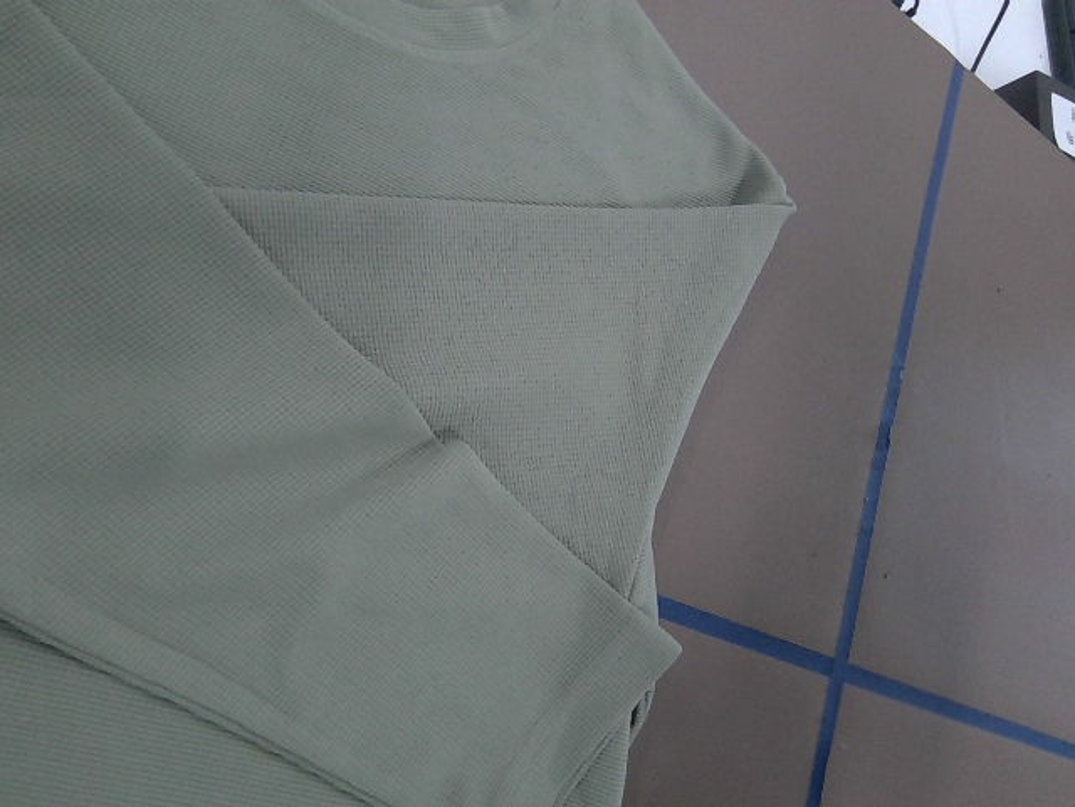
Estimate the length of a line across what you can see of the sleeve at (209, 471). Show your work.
Real span ≈ 14.1 cm
Edge pixels: (41, 642), (341, 338)
Span in the image = √((341 − 41)² + (642 − 338)²) = 427 px
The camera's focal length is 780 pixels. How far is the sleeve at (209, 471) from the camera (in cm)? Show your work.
Depth = focal length × real span / span in the image = 780 × 14.1 / 427 = 25.8 cm
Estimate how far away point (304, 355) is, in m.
0.29
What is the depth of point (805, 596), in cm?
40.4
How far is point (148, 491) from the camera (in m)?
0.27
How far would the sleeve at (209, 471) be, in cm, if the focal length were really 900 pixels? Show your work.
Depth = focal length × real span / span in the image = 900 × 14.1 / 427 = 29.7 cm
